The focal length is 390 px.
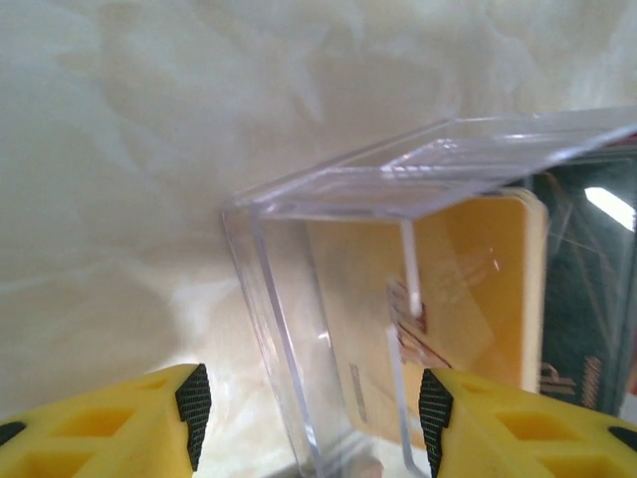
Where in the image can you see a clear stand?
(418,169)

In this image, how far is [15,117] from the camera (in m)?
0.073

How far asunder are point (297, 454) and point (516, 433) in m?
0.088

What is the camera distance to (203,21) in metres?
0.088

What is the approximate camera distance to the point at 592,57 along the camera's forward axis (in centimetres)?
20.3

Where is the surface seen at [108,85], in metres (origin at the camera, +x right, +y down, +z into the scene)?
(-0.042, -0.033, 0.080)

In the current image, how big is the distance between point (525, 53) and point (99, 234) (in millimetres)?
178

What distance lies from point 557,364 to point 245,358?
8.6 cm

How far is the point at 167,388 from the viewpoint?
7.7 cm

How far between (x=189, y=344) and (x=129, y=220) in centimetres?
3.6

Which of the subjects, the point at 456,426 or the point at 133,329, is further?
the point at 133,329

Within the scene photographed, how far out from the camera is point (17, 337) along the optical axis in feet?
0.264

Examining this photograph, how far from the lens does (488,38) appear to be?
0.149 m

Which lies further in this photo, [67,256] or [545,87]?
[545,87]

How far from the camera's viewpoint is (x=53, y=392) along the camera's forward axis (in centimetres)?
8.7

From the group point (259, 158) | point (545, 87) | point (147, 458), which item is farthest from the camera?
point (545, 87)

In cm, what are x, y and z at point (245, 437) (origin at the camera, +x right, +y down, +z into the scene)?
(-2.1, 6.1, 12.1)

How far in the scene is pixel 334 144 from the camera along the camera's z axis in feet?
0.386
